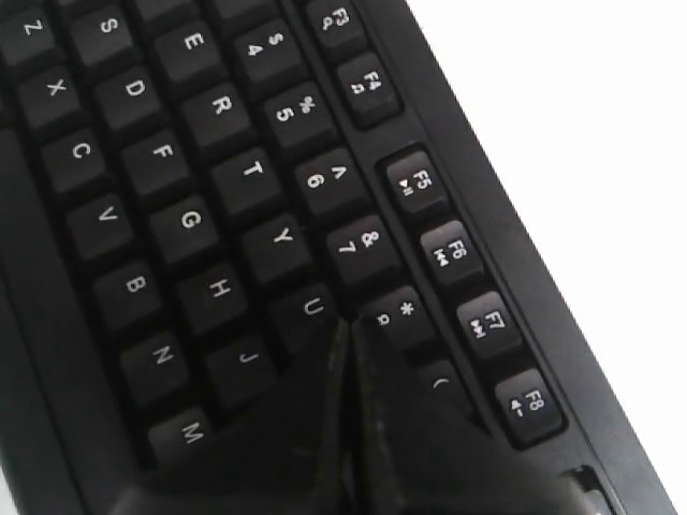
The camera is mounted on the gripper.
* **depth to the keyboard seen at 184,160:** 13 centimeters
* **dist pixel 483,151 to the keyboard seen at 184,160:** 8 centimeters
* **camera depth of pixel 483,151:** 13 centimeters
